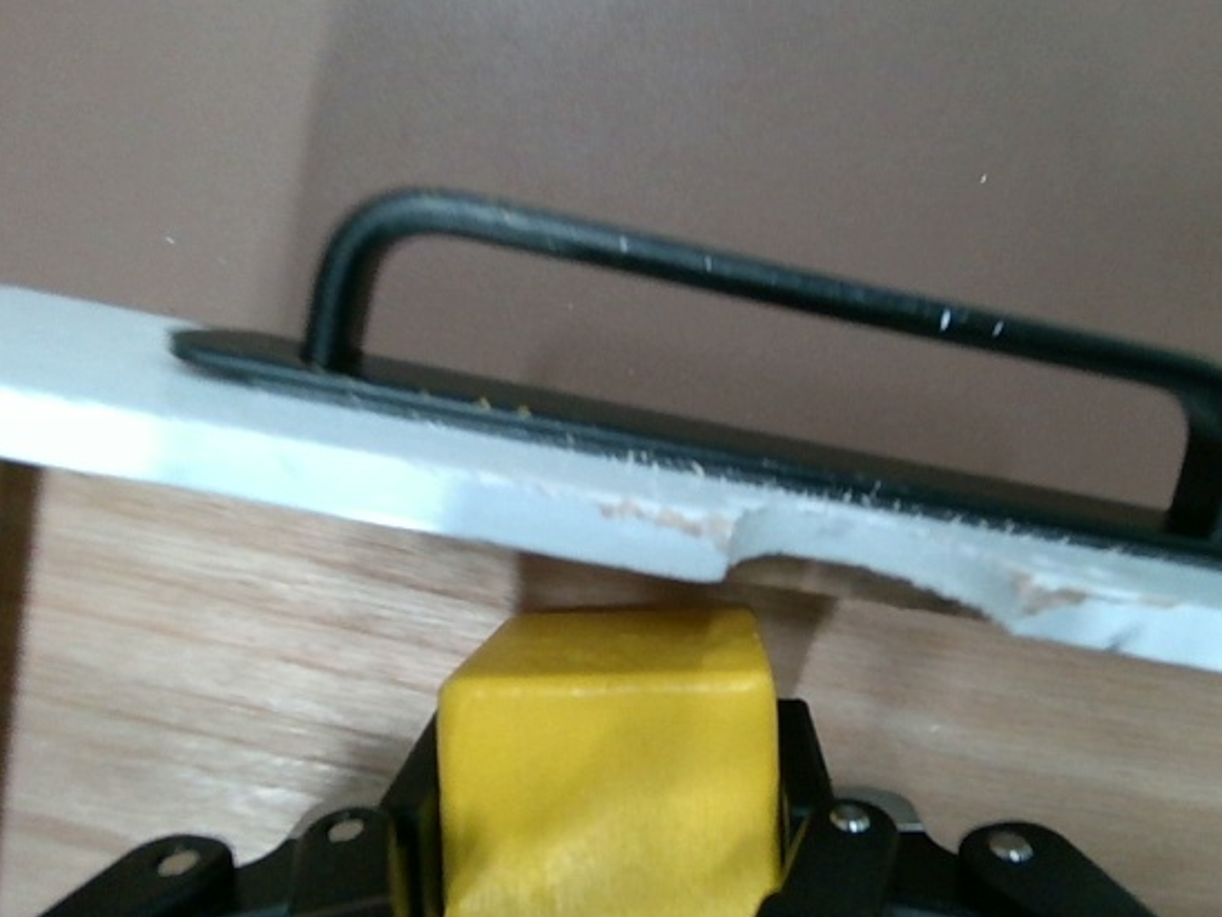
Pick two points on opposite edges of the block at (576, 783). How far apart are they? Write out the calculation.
Physical size ≈ 4.8 cm
Endpoints: (440, 783), (777, 783)
Size in pixels = 777 − 440 = 337 px
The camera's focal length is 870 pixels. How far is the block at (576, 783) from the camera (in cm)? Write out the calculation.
Distance = focal length × physical size ÷ size in pixels = 870 × 4.8 ÷ 337 = 12.4 cm
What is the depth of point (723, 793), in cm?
12.3
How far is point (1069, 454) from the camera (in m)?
0.31
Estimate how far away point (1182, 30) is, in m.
0.28
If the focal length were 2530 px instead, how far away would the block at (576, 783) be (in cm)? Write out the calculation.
Distance = focal length × physical size ÷ size in pixels = 2530 × 4.8 ÷ 337 = 36.0 cm
